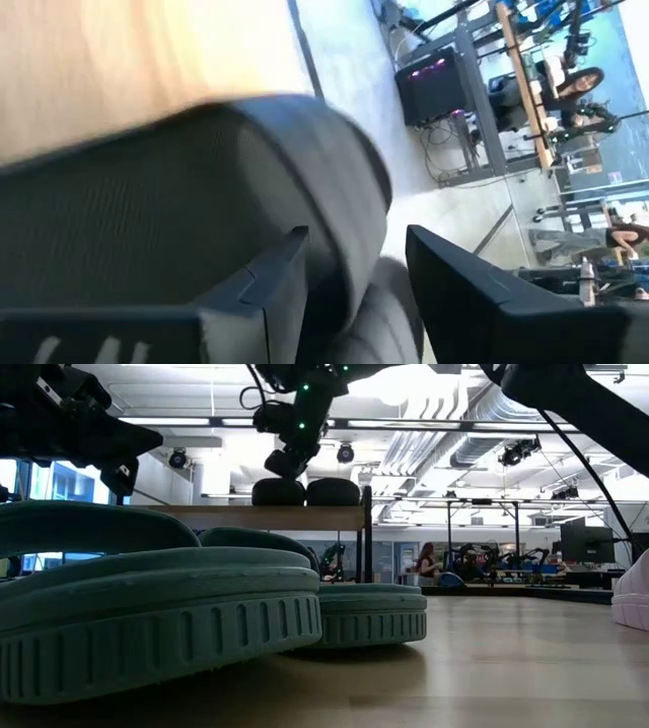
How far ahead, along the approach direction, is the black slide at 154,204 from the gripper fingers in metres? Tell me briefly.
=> The black slide at 154,204: 0.018 meters.
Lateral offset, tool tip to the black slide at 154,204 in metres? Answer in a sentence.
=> That's 0.078 meters to the left.
